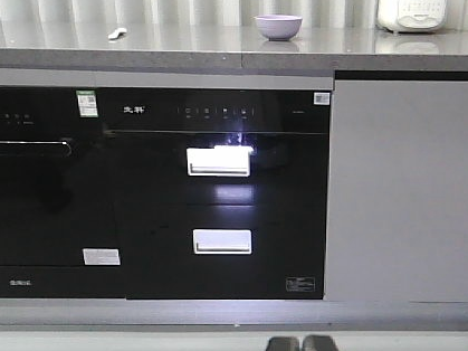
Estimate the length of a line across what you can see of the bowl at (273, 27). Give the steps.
Real size ≈ 11.5 cm
Endpoints: (257, 27), (299, 27)
Size in pixels = 299 - 257 = 42 px
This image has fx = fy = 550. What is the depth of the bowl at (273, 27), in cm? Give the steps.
Distance = focal length · real size / size in pixels = 550 · 11.5 / 42 = 150.6 cm
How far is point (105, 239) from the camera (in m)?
1.564
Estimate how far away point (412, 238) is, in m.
1.576
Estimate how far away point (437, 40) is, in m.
1.580
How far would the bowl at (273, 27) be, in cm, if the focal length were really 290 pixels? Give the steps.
Distance = focal length · real size / size in pixels = 290 · 11.5 / 42 = 79.4 cm
